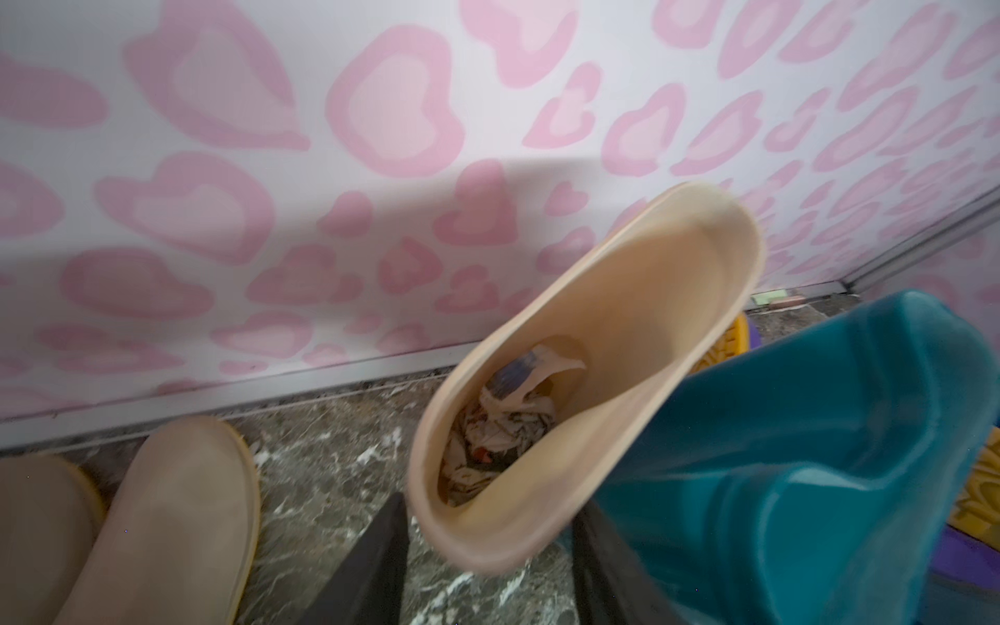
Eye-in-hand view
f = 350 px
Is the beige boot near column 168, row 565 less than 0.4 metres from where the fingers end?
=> yep
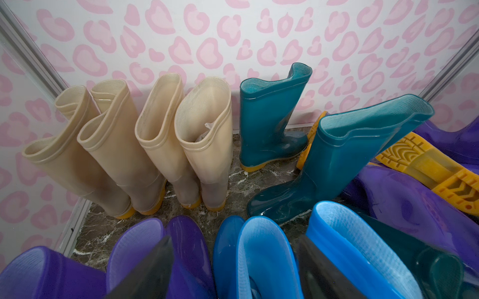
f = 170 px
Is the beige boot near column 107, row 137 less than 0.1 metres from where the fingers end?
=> nope
